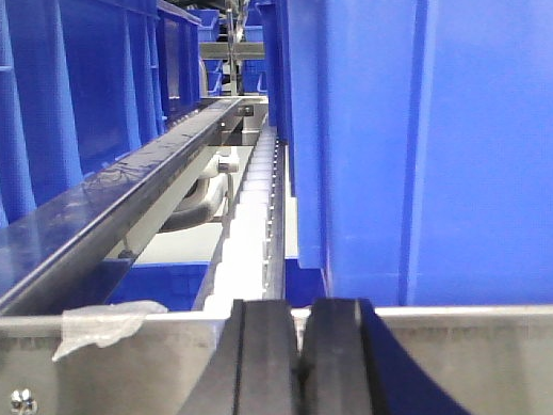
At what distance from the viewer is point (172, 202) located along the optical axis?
16.80 inches

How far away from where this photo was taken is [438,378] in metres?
0.193

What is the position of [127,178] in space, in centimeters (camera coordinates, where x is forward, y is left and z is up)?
(35.0, 9.8, 1.9)

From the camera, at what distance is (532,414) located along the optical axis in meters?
0.183

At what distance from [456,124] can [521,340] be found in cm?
8.2

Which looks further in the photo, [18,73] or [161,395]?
[18,73]

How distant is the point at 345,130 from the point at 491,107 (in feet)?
0.156

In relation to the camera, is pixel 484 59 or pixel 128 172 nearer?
pixel 484 59

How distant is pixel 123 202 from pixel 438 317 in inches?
7.71

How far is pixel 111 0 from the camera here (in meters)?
0.425

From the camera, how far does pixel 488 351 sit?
0.616 feet

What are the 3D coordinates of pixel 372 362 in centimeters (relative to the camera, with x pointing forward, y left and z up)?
(8.7, -1.6, -2.6)

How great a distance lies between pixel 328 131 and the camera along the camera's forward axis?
178 millimetres

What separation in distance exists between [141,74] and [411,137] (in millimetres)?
394

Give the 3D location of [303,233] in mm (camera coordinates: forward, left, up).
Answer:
(220, -11, -11)

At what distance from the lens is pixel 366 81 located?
16.8 centimetres

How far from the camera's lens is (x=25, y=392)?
0.160m

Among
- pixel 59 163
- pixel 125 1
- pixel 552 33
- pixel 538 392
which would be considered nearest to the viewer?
pixel 552 33

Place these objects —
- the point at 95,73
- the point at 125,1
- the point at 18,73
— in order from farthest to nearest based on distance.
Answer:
the point at 125,1 > the point at 95,73 > the point at 18,73

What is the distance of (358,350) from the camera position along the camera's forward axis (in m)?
0.091

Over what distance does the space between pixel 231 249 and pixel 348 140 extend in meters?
0.151

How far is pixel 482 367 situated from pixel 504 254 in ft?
0.135

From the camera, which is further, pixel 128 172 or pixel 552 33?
pixel 128 172
